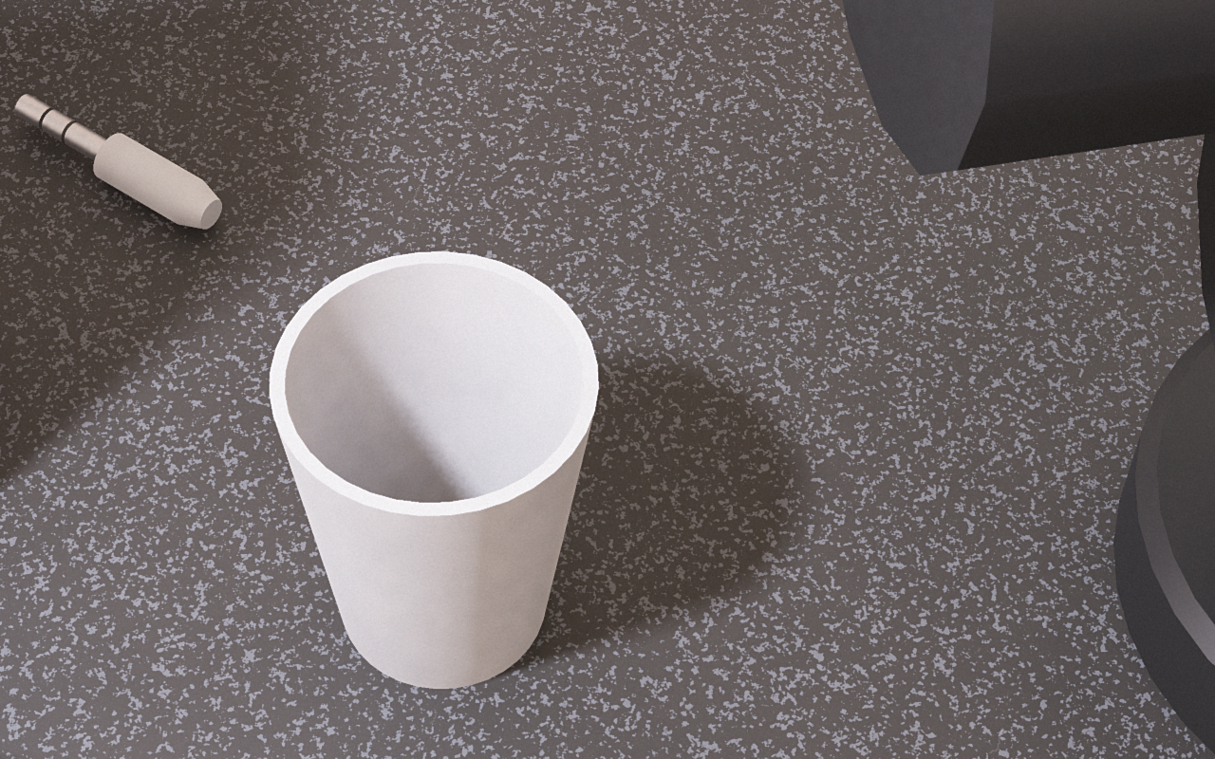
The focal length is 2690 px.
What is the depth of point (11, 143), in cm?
68.7
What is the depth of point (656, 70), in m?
0.708
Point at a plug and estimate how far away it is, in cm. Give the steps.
Pixel: (130, 167)
Opposite edges: (104, 181), (129, 138)
Size in pixels = sqrt((129 - 104)^2 + (181 - 138)^2) = 50 px
Real size: about 1.2 cm
Depth = focal length * real size / size in pixels = 2690 * 1.2 / 50 = 64.6 cm
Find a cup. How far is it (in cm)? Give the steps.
Pixel: (437, 427)
Opposite edges: (278, 429), (571, 501)
Size in pixels = sqrt((571 - 278)^2 + (501 - 429)^2) = 302 px
Real size: about 6.2 cm
Depth = focal length * real size / size in pixels = 2690 * 6.2 / 302 = 55.2 cm
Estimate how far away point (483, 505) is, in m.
0.524
